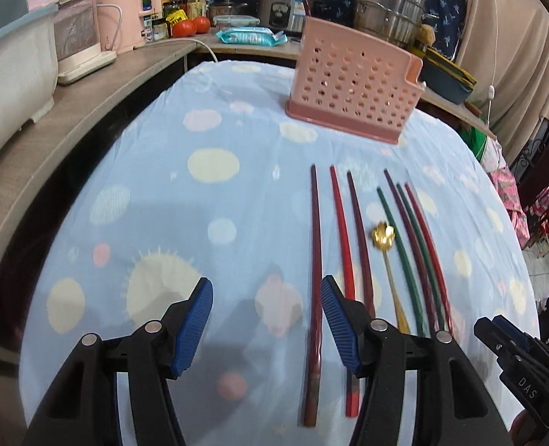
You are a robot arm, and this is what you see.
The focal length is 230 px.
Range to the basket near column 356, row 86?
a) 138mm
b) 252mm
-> b) 252mm
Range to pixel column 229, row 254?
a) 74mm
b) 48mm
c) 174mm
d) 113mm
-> c) 174mm
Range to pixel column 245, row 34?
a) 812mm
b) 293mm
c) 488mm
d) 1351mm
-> c) 488mm
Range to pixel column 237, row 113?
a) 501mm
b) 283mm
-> b) 283mm
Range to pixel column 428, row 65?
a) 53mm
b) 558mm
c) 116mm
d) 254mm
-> b) 558mm
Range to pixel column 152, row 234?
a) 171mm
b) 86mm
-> a) 171mm
